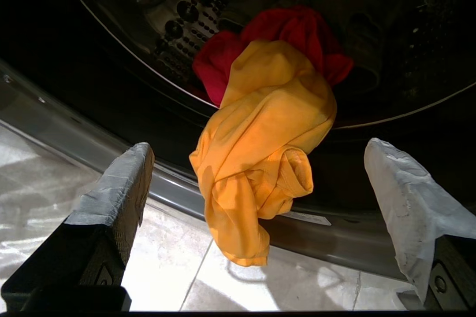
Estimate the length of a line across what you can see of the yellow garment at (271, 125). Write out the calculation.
Actual span: about 22.2 cm
Edges: (217, 245), (304, 56)
Span in the image = sqrt((304 - 217)^2 + (245 - 56)^2) = 208 px
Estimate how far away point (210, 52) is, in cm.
36.4
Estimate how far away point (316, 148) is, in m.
0.313
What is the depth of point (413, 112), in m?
0.248
